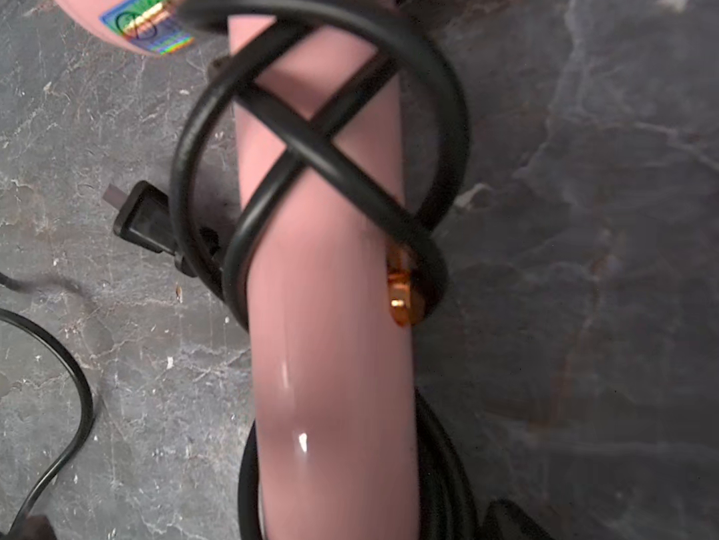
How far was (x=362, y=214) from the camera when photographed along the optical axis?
3.26 inches

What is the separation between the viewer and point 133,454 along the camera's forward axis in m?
0.162

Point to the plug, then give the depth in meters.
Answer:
[144, 222], 0.129 meters

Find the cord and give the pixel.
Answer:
[324,136]

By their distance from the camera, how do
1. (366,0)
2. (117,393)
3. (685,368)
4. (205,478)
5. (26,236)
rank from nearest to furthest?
(366,0) < (685,368) < (205,478) < (117,393) < (26,236)

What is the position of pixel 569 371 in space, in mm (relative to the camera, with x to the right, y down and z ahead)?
(43, 21, 107)

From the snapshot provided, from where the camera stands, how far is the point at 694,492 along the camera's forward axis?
99 millimetres

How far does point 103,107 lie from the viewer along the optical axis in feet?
0.574

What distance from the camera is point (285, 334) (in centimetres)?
8.7

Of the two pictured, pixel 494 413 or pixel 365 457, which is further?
pixel 494 413

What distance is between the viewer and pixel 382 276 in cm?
8.8

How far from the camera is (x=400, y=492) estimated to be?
0.089 metres

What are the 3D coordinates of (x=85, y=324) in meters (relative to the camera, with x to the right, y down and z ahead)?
(-0.122, 0.022, 0.177)

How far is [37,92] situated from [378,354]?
22.0cm

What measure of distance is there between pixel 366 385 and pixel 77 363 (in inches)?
6.23

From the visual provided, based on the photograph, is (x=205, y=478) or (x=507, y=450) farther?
(x=205, y=478)

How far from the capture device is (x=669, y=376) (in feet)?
0.331

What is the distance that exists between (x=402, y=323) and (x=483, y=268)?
33mm

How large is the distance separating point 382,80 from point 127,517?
0.178 m
